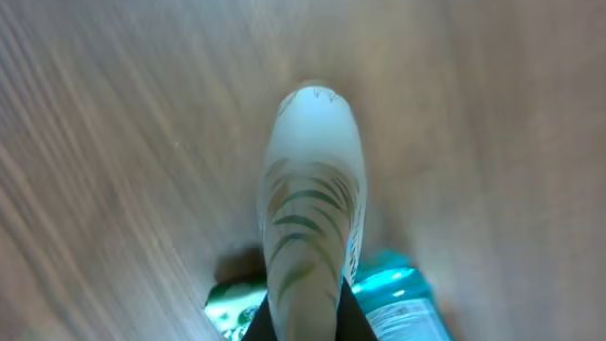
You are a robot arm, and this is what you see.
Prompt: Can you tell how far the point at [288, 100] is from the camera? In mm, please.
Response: About 258 millimetres.

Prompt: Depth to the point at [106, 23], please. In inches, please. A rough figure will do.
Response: About 9 inches.

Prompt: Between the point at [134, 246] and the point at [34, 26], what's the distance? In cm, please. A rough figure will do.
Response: About 17 centimetres.

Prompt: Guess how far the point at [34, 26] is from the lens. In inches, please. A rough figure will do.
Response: About 9 inches.

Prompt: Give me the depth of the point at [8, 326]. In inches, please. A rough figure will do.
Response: About 12 inches.

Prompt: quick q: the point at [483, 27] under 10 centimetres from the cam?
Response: No.

